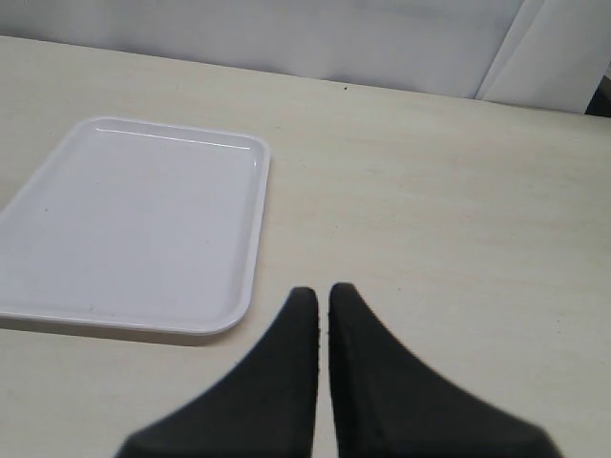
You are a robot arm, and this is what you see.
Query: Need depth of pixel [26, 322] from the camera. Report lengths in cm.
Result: Approximately 30.6 cm
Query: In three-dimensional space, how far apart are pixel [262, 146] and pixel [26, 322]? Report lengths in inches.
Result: Approximately 10.9 in
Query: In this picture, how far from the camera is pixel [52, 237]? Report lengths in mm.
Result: Approximately 366 mm
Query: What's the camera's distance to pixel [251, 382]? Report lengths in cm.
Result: Approximately 7.2 cm
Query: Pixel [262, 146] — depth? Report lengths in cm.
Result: Approximately 50.4 cm
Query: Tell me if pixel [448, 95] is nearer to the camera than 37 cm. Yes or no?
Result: No
